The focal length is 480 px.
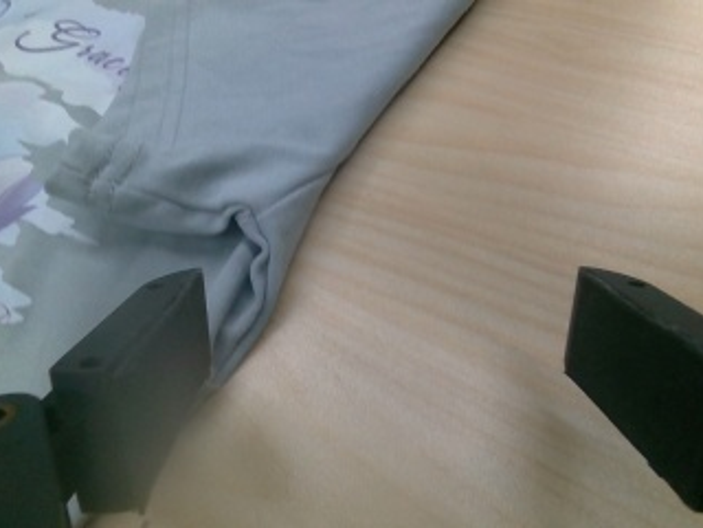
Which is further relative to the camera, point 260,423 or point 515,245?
point 515,245

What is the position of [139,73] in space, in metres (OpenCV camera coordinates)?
(-0.084, -0.075, 0.187)

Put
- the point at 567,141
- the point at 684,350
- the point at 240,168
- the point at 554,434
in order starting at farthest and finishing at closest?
1. the point at 567,141
2. the point at 240,168
3. the point at 554,434
4. the point at 684,350

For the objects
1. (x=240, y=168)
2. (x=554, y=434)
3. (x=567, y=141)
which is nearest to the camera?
(x=554, y=434)

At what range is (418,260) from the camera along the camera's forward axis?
0.453 feet

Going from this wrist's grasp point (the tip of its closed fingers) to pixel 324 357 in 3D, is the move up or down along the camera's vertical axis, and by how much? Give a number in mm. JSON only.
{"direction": "down", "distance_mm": 18}

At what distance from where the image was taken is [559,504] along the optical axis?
0.103m

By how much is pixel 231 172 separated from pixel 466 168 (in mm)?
74

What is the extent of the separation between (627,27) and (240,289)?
0.597 ft

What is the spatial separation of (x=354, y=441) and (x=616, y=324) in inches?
2.51

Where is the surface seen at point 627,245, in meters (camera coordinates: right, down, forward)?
(0.079, -0.005, 0.136)

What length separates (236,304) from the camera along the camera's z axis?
0.125m

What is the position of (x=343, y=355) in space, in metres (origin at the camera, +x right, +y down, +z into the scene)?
(-0.002, 0.024, 0.124)

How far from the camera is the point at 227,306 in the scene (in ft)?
0.403

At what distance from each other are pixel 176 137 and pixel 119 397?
12.5cm

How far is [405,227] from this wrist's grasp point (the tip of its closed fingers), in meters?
0.037

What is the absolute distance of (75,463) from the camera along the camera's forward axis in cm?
6.0

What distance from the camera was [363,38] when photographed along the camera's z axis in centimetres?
18.1

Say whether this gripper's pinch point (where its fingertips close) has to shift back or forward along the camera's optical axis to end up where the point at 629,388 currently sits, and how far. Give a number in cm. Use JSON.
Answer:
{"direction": "back", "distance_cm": 3.8}

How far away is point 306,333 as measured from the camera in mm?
128

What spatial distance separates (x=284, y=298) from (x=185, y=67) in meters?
0.114

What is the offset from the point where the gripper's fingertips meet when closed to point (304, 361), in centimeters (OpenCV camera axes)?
(-2.0, 1.9, 1.1)

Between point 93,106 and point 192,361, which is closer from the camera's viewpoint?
point 192,361

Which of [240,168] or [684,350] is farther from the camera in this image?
[240,168]

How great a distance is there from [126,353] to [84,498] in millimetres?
19

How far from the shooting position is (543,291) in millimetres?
130

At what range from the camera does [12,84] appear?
17.9cm
